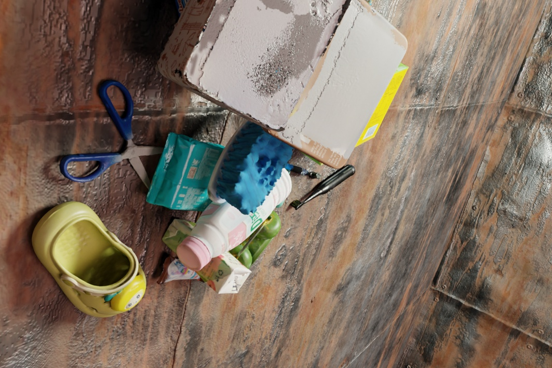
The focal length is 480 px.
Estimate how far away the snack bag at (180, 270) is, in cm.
71.5
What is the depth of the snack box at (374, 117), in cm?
85.1
